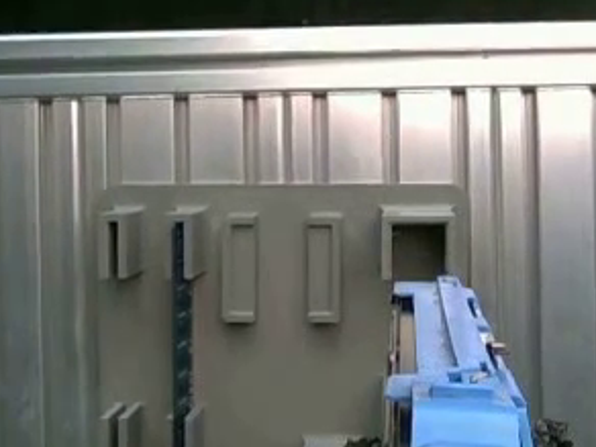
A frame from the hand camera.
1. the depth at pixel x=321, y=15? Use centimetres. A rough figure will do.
Roughly 125 cm from the viewpoint.
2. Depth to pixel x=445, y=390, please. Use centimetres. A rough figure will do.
It's about 15 cm away.
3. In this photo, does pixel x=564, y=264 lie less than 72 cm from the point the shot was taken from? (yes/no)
yes
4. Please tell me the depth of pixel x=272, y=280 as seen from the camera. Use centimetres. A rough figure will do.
Pixel x=272, y=280 sits about 46 cm away.
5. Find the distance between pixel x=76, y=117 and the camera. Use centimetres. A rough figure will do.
48 cm.
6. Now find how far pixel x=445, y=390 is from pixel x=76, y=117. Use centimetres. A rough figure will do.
Approximately 37 cm.
